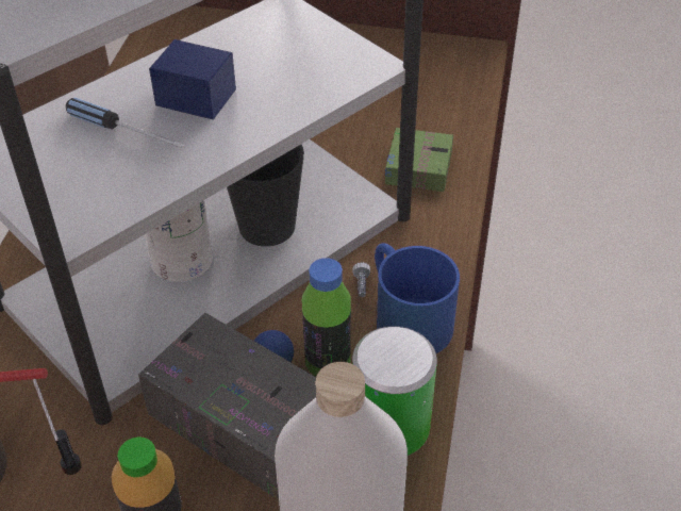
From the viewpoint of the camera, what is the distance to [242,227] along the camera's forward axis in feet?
3.560

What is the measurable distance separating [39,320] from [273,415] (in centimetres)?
29.4

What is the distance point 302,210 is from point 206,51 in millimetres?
253

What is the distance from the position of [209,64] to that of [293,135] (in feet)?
0.334

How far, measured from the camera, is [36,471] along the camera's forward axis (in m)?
0.922

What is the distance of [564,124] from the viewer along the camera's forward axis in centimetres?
237.5

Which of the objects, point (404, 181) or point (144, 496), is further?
point (404, 181)

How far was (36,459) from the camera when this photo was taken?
0.931 meters

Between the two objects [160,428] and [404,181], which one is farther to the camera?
[404,181]

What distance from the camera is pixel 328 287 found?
2.976 ft

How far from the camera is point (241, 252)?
1089mm

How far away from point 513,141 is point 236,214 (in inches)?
54.27

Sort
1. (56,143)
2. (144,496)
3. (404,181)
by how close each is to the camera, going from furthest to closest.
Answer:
(404,181), (56,143), (144,496)

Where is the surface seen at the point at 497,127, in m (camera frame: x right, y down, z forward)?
(0.239, -0.195, 1.507)

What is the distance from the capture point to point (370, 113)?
128.5 centimetres

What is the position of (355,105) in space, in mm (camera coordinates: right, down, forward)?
(15, -146, 971)

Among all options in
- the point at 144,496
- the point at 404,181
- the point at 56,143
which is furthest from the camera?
the point at 404,181

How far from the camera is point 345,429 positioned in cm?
61.3

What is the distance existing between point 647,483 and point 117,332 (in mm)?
1063

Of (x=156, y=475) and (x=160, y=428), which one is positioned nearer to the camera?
(x=156, y=475)

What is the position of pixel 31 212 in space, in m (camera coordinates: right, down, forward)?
(-0.232, -0.032, 0.755)

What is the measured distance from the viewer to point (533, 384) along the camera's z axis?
1842 mm

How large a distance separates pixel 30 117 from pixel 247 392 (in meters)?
0.330
